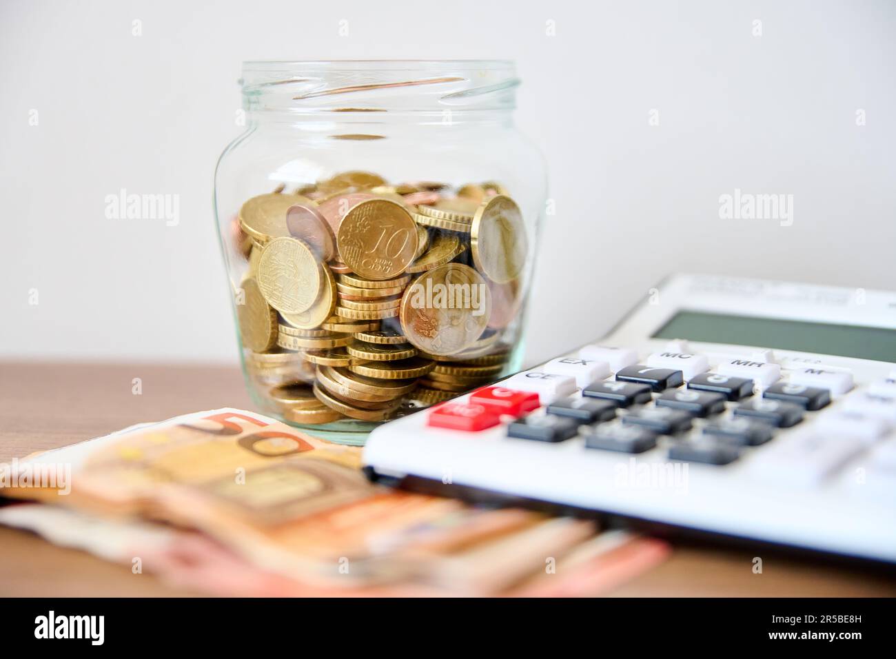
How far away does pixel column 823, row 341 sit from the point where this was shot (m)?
0.383 m
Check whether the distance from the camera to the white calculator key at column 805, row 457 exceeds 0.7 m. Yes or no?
No
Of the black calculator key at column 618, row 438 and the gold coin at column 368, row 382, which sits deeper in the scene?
The gold coin
